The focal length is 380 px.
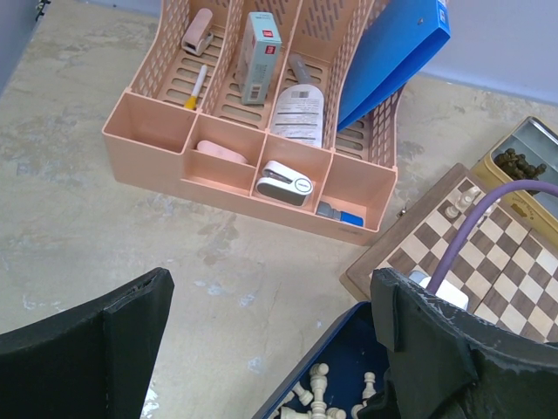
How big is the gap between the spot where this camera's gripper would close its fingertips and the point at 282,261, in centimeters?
30.7

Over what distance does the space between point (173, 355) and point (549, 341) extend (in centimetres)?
45.2

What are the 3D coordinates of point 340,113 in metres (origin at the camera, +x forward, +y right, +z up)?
(0.529, 0.088, 0.135)

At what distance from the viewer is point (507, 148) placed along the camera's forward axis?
61.8cm

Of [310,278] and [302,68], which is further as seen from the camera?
[302,68]

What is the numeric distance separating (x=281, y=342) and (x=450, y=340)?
0.35m

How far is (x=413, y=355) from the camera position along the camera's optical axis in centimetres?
10.3

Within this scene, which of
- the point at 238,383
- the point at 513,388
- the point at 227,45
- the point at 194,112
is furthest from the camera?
the point at 227,45

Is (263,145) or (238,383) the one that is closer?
(238,383)

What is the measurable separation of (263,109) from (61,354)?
1.693 ft

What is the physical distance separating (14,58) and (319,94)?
42.7 cm

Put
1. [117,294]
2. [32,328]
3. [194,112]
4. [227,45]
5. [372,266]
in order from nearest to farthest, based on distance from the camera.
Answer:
[32,328] < [117,294] < [194,112] < [372,266] < [227,45]

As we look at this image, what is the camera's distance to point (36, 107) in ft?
1.58

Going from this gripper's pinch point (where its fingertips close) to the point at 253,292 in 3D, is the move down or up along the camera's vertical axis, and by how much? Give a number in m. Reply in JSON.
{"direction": "down", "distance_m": 0.068}

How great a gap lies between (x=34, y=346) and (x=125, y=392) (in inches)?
1.68

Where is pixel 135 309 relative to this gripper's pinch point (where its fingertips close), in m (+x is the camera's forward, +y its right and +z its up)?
(-0.035, -0.042, -0.003)

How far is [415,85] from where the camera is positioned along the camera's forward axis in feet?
2.23

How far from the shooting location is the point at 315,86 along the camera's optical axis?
598mm

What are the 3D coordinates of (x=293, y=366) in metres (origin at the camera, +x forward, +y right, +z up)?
(0.397, 0.016, -0.167)

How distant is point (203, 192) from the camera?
1.465 feet

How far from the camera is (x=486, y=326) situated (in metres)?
0.09

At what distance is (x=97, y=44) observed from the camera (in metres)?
0.56

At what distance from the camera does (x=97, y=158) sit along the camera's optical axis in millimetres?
467

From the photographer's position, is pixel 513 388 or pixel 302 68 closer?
pixel 513 388

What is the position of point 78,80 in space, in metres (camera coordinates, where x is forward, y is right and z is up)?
(0.517, -0.270, 0.174)

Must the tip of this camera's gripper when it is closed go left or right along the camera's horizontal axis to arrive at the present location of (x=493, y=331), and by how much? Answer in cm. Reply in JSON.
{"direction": "right", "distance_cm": 5.0}

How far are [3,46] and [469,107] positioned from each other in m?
0.74
